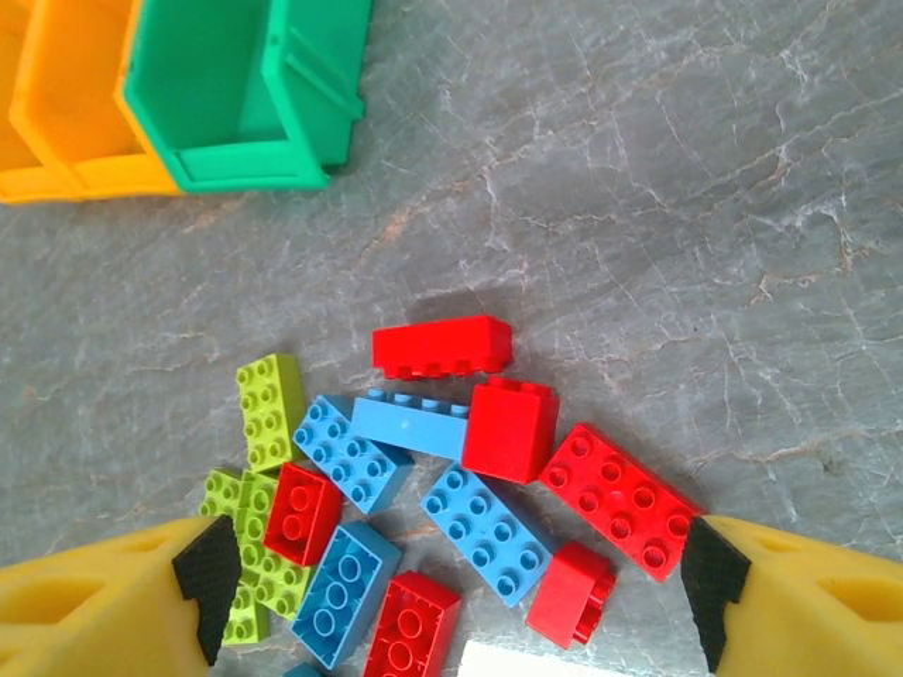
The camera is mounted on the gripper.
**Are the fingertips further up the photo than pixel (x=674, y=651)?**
yes

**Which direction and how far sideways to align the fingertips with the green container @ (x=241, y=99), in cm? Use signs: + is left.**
15.3

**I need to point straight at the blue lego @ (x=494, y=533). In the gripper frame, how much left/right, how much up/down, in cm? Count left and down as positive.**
(-1.6, 11.5)

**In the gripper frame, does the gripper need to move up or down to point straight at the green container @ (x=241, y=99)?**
up

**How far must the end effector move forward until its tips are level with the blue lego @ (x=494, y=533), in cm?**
11.3

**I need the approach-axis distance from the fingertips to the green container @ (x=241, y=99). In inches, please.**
13.9

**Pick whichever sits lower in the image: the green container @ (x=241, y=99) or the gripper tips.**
the gripper tips

